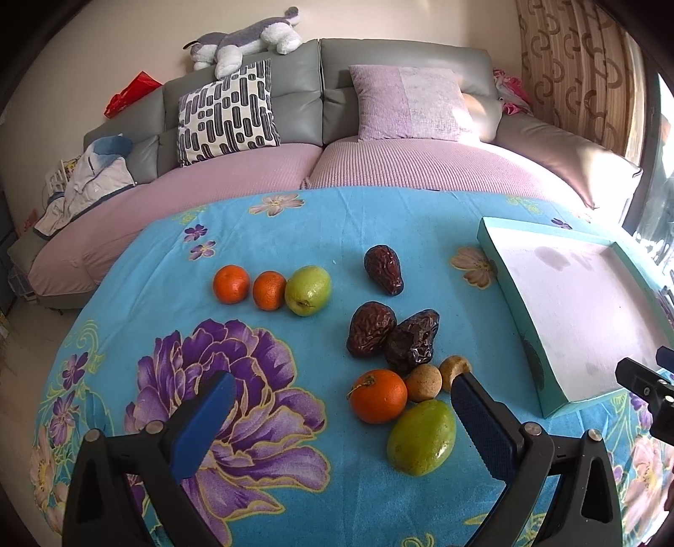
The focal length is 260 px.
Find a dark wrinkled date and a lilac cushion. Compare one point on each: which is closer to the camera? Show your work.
Dark wrinkled date: pixel (373, 319), depth ≈ 18.4 cm
Lilac cushion: pixel (401, 101), depth ≈ 63.0 cm
Depths: 18.4 < 63.0
Answer: dark wrinkled date
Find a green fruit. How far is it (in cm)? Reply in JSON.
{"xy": [422, 437], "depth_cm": 11.9}
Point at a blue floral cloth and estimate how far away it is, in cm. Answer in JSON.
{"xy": [291, 470], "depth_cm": 13.3}
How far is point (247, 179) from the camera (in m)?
0.523
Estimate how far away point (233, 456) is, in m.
0.137
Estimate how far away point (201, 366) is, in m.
0.186
